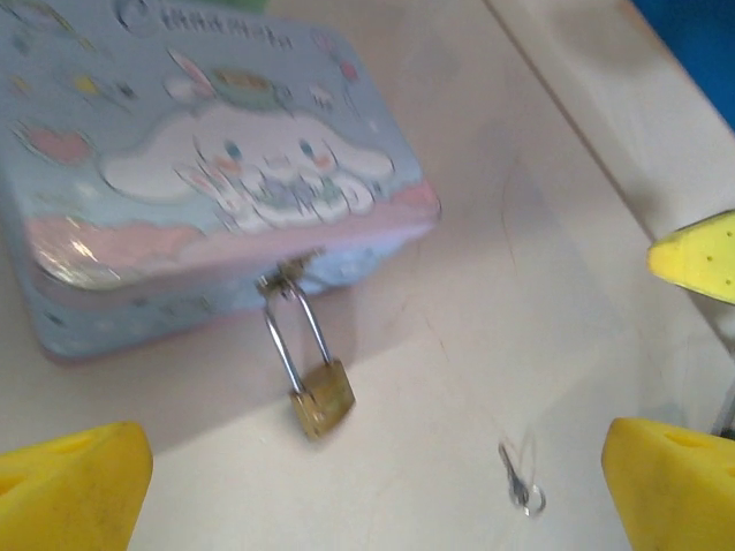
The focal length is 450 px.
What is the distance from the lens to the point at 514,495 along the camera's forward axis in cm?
26.6

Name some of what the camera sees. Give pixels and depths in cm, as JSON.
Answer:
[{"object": "thin silver key", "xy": [520, 480], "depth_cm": 27.4}, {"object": "thin silver shackle", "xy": [282, 348], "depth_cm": 19.6}]

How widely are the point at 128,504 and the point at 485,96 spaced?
0.525 meters

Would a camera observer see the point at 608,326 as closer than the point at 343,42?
No

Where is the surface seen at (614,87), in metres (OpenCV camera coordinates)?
(0.357, -0.272, 0.646)

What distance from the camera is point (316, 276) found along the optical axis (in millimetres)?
220

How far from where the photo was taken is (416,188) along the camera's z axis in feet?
0.739

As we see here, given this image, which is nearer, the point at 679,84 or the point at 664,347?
the point at 664,347

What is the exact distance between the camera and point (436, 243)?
336mm

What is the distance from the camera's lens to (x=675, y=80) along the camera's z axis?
595 millimetres

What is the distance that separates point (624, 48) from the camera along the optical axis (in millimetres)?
627

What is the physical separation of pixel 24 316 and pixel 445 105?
0.389 m

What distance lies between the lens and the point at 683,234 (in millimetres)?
265

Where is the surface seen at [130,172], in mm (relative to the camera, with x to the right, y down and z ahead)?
(-76, -33, 144)

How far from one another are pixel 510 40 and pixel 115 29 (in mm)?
628

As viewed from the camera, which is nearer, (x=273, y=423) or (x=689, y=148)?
(x=273, y=423)

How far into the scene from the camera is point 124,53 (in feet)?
0.541

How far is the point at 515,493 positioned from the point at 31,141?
28.6 centimetres
